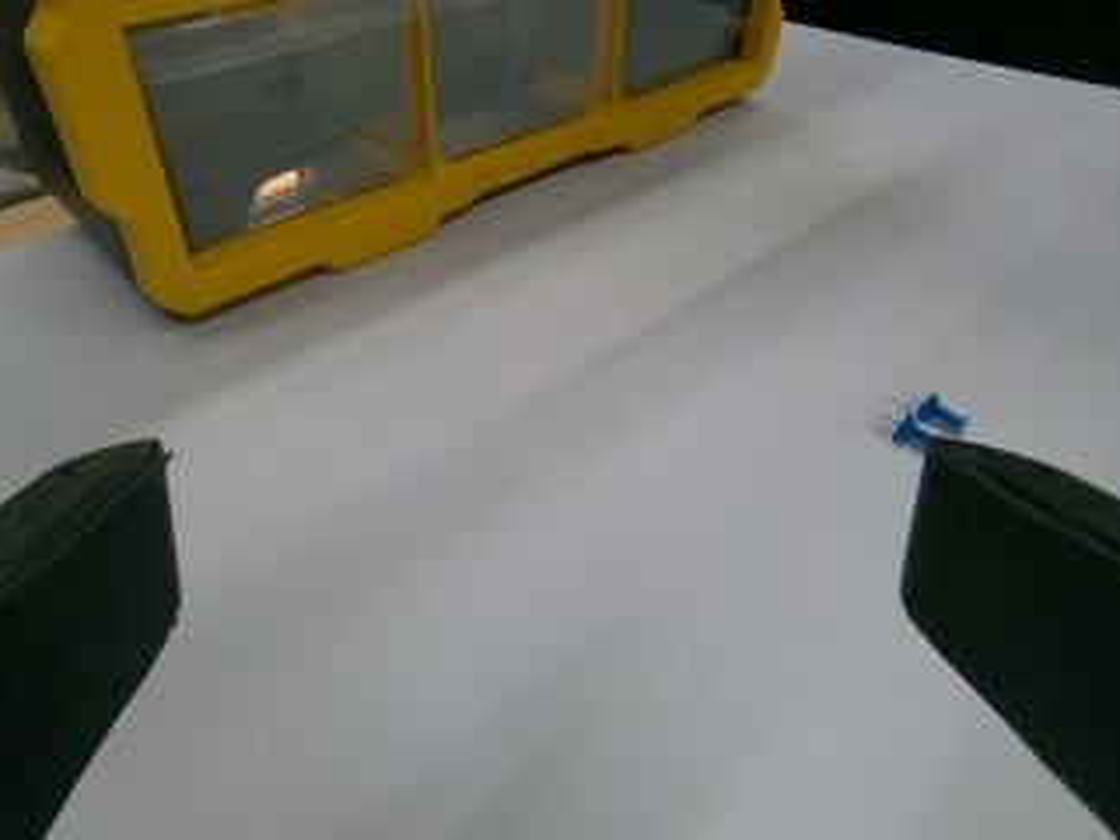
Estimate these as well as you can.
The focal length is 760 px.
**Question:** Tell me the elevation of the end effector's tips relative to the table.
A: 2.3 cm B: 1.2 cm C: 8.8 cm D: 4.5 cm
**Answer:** C

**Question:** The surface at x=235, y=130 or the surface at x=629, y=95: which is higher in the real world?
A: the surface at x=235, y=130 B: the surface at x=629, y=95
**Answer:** A

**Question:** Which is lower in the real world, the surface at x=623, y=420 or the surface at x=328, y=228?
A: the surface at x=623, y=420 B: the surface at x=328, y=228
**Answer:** A

